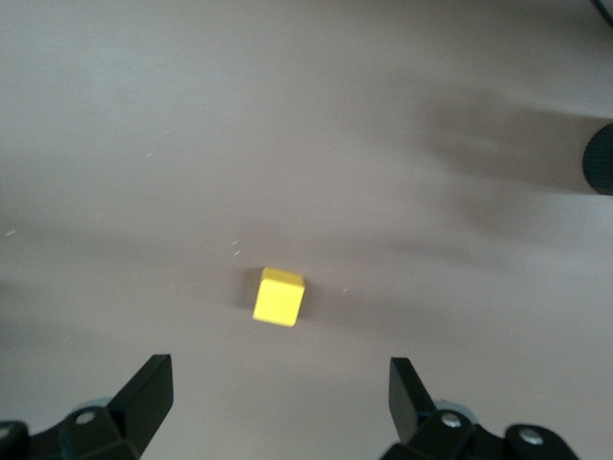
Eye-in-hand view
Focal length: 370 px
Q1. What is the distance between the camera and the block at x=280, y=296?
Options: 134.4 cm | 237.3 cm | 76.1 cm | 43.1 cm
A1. 43.1 cm

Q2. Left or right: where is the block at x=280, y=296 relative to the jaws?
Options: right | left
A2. left

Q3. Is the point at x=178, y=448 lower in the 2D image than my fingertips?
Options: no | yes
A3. yes

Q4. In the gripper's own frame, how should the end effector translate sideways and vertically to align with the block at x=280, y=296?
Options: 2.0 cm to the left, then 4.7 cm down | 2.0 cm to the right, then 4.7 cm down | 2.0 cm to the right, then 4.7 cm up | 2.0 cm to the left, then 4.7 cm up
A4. 2.0 cm to the left, then 4.7 cm down

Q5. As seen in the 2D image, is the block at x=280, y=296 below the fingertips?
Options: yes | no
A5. no

